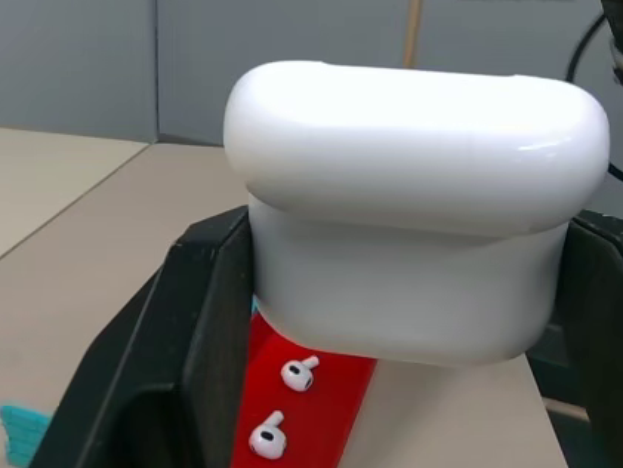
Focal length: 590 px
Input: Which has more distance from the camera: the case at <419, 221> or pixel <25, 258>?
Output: Pixel <25, 258>.
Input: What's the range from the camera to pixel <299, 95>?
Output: Around 3.1 inches.
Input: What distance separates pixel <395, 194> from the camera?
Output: Around 3.0 inches.
